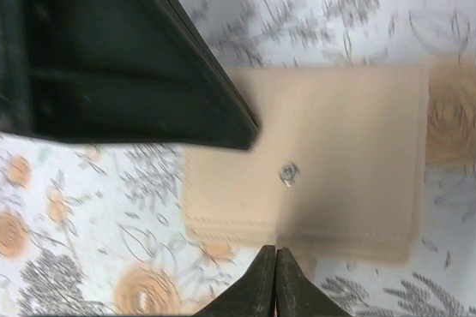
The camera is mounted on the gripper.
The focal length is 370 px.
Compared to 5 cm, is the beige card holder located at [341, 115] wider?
yes

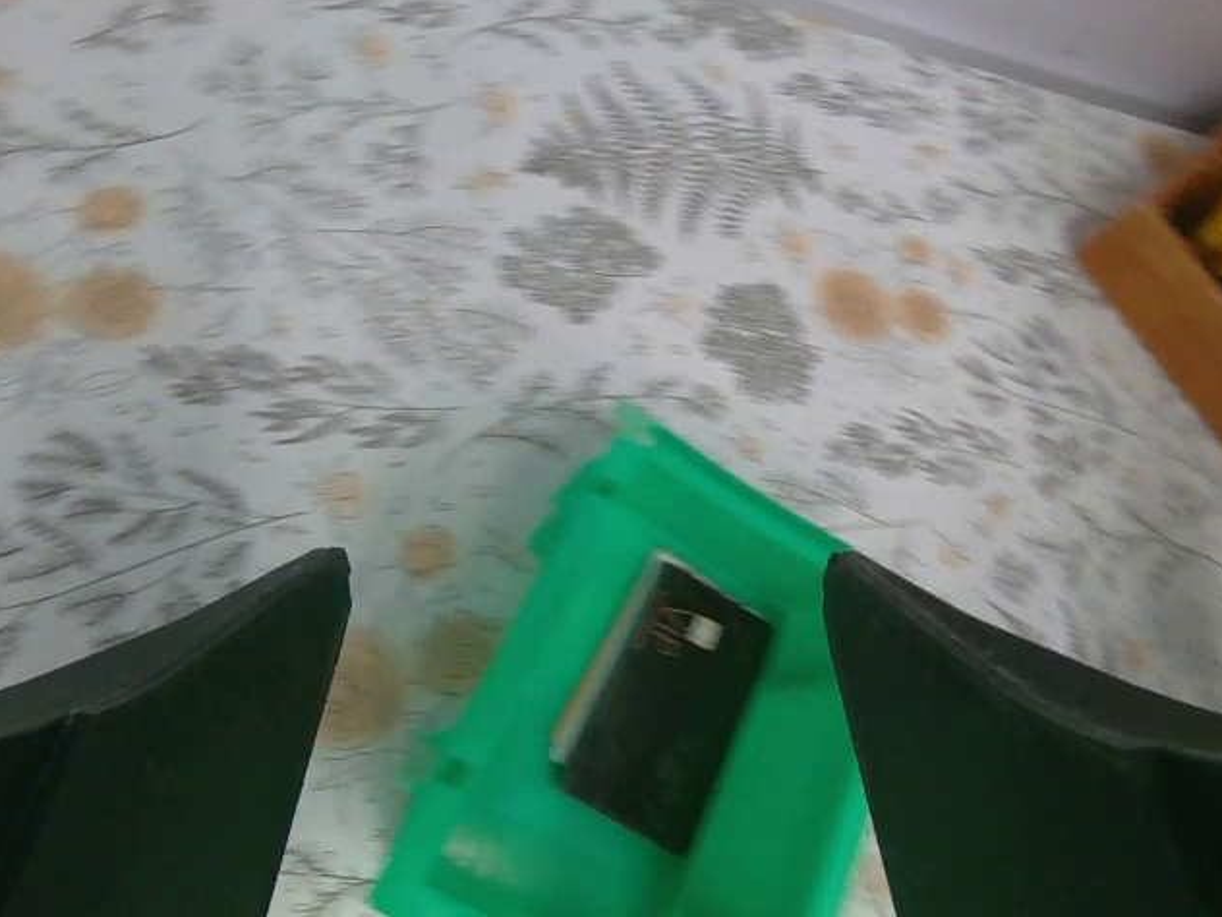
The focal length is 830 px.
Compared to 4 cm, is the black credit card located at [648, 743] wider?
yes

